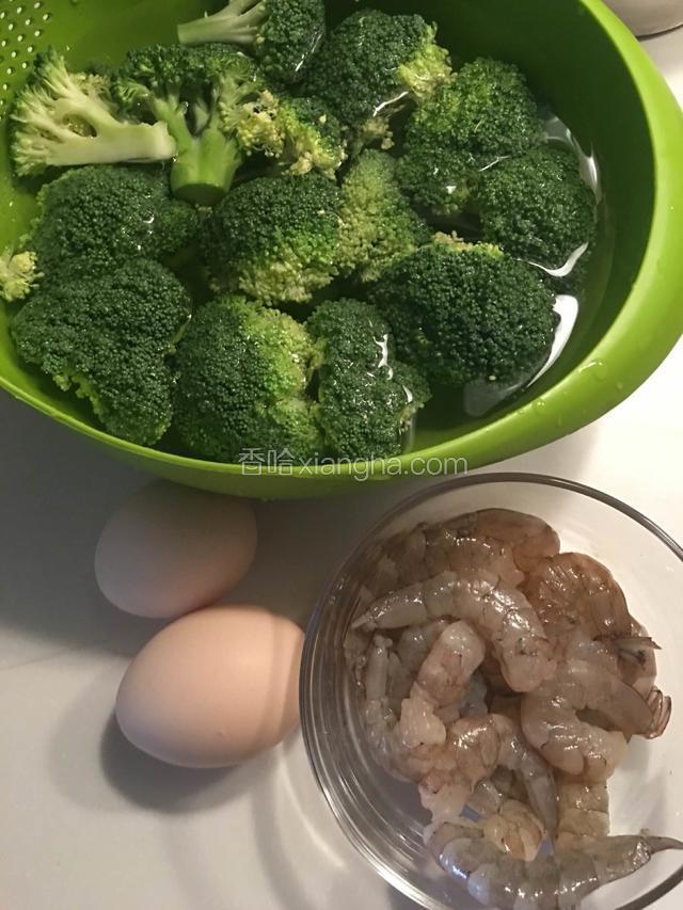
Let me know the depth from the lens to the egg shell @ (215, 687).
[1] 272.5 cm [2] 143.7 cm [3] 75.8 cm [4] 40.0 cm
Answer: 4
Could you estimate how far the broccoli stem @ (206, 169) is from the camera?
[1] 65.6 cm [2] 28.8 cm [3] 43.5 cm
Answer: 3
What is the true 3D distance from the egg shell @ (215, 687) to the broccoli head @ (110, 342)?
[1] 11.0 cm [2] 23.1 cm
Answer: 1
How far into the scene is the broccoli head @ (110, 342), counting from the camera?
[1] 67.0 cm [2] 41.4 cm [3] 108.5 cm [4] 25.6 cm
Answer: 2
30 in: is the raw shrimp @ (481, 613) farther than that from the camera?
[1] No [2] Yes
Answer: 1
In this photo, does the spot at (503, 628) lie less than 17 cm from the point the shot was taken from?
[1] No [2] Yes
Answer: 1
